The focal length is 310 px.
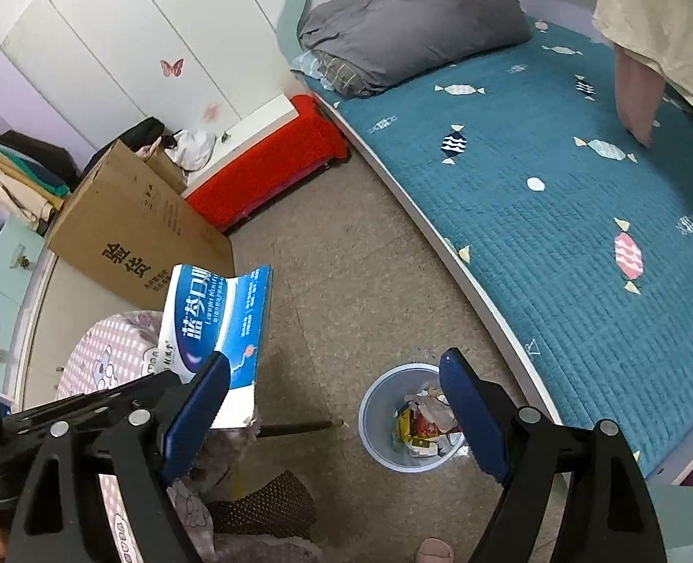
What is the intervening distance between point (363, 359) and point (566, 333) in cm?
68.5

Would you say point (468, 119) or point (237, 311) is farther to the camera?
point (468, 119)

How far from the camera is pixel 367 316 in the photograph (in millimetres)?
1074

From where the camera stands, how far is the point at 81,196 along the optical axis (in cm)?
75.1

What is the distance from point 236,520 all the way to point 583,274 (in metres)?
0.788

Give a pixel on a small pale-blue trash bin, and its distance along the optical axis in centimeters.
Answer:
(376, 423), 70.0 centimeters

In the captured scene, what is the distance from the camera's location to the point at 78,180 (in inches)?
40.65

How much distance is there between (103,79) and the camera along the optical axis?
36.80 inches

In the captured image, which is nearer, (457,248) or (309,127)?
(457,248)

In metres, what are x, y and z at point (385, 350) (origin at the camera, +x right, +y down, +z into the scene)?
(0.128, 0.223, 0.987)

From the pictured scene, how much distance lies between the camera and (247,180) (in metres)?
1.372

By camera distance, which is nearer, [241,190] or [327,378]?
[327,378]

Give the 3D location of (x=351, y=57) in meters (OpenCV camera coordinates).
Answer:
(0.024, -0.747, 0.844)

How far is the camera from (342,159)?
5.032 ft

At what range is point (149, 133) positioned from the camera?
1145mm

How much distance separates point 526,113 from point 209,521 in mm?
1109

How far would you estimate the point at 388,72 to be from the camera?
0.870m

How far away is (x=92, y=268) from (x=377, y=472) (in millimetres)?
1325
